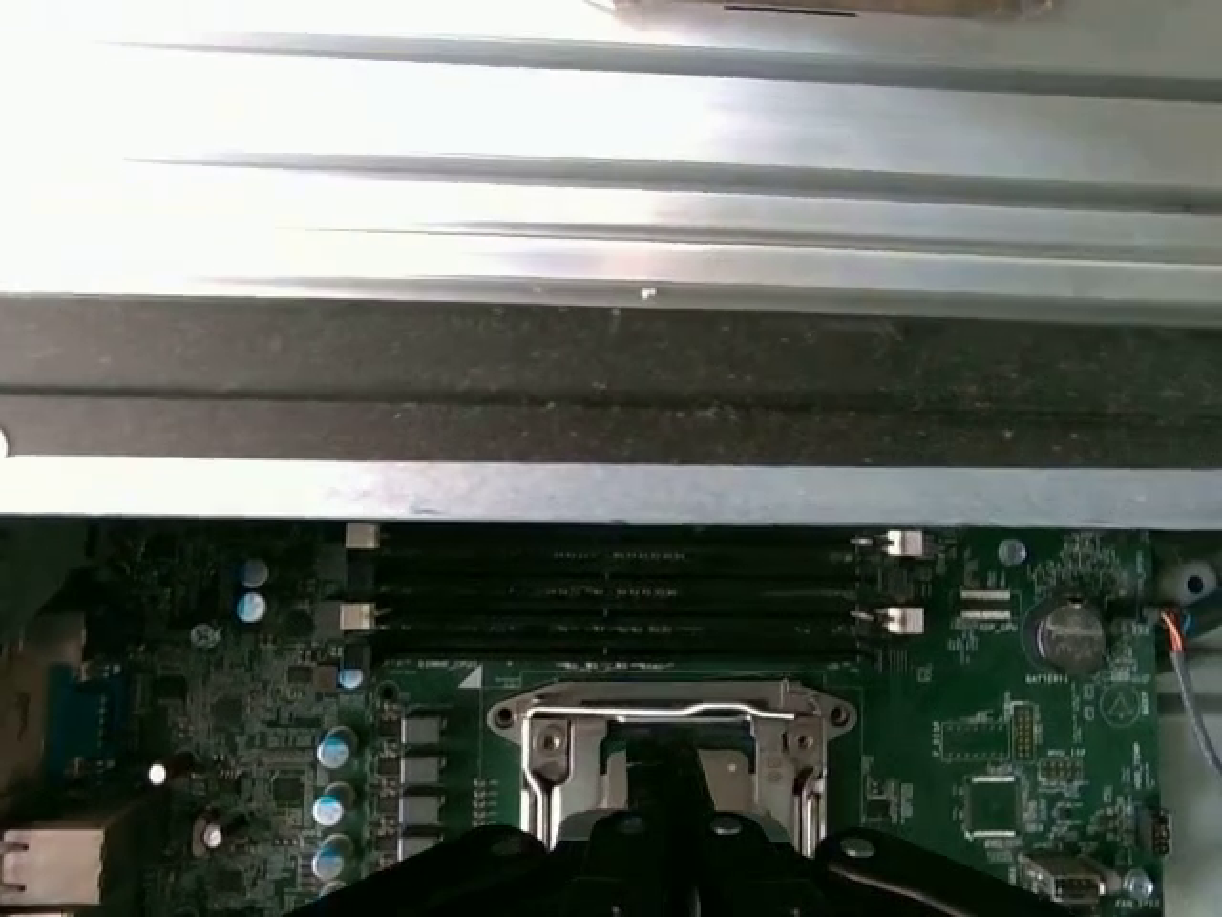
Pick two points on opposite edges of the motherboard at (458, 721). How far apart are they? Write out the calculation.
True size ~ 30.6 cm
Edge pixels: (44, 718), (1155, 727)
Size in the image = sqrt((1155 - 44)**2 + (727 - 718)**2) = 1111 px
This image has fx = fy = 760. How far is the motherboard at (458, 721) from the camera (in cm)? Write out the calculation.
Depth = focal length * true size / size in the image = 760 * 30.6 / 1111 = 20.9 cm
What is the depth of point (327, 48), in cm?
24.0
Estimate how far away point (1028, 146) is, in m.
0.250
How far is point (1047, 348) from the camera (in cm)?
6.6
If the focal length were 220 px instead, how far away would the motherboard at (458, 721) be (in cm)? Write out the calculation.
Depth = focal length * true size / size in the image = 220 * 30.6 / 1111 = 6.1 cm
